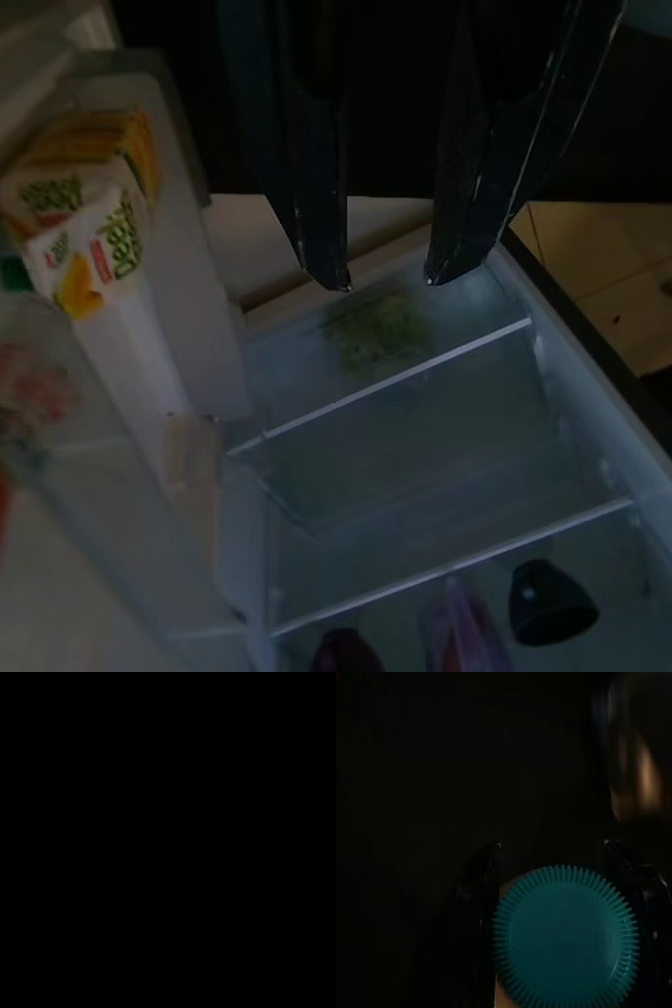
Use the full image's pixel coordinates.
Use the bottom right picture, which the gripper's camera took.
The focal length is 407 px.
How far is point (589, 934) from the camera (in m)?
0.077
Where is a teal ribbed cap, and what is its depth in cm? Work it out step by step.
Position in the image: (564, 943)
Endpoints: (493, 945), (637, 945)
Apparent size = 637 − 493 = 144 px
Physical size ≈ 2.7 cm
Depth = focal length × physical size / apparent size = 407 × 2.7 / 144 = 7.6 cm
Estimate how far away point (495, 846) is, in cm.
10.4
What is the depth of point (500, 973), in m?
0.076
